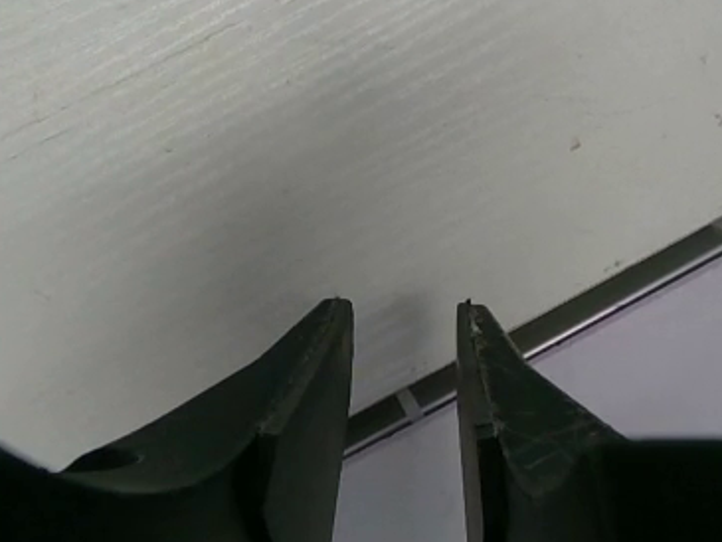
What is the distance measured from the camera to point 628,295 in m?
0.194

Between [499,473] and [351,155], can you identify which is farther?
[351,155]

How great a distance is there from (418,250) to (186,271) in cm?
5.2

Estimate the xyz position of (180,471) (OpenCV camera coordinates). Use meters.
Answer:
(-0.016, 0.018, 0.072)

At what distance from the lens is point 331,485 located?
12.7 cm

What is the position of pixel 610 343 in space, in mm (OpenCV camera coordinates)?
(64, 18, 195)

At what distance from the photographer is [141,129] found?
0.159 m

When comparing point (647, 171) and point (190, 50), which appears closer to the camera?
point (190, 50)

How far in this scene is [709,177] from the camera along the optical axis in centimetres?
18.7

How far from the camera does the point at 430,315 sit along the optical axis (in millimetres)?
186

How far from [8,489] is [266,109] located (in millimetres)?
129

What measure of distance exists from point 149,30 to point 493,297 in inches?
3.83

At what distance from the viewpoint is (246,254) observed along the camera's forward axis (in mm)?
173

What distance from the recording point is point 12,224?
0.161 meters

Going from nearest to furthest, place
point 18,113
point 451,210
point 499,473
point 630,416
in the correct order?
1. point 499,473
2. point 18,113
3. point 451,210
4. point 630,416

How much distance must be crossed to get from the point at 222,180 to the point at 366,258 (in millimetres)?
36

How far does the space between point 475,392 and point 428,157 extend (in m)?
0.081

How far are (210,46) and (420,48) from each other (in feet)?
0.141

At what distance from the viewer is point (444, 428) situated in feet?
0.639

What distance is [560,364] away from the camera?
194 millimetres

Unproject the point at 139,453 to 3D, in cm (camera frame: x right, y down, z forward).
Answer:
(-2.2, 1.8, 8.0)

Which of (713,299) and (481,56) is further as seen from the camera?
(713,299)

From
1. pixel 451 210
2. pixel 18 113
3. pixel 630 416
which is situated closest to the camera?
pixel 18 113
